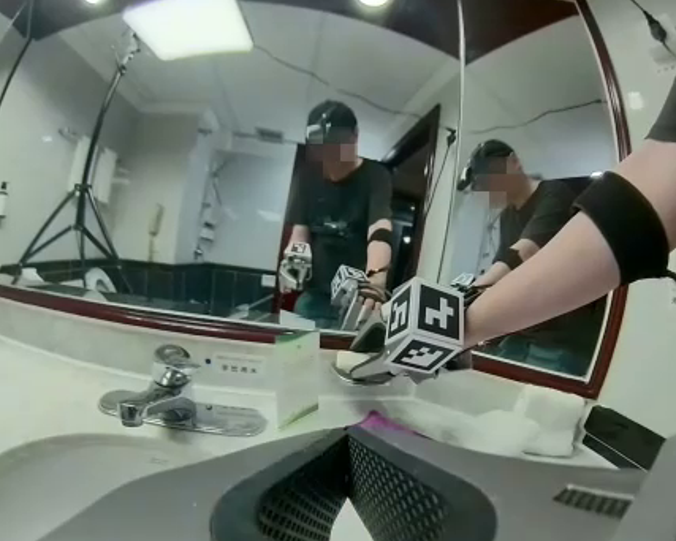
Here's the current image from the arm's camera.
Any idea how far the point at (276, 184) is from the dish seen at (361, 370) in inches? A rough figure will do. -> about 93 inches
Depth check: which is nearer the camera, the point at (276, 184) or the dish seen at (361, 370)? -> the dish seen at (361, 370)
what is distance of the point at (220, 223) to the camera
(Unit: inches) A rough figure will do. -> about 89 inches
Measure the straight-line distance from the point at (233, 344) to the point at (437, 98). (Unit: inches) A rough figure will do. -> about 57 inches
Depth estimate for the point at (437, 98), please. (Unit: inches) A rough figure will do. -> about 43 inches
